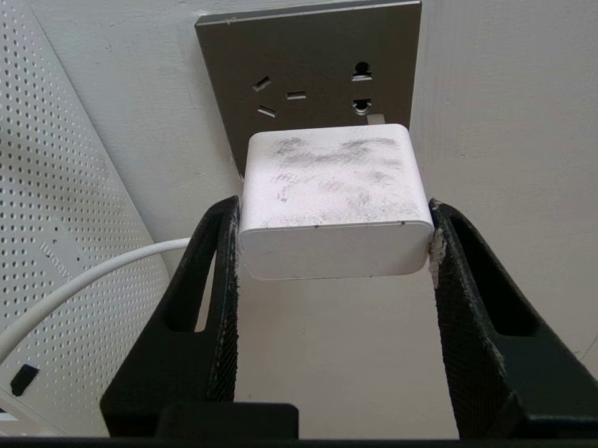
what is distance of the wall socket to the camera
approximately 17.4 cm

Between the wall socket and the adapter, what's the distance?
approximately 7.5 cm

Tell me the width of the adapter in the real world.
approximately 5.4 cm

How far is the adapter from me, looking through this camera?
approximately 11.9 cm

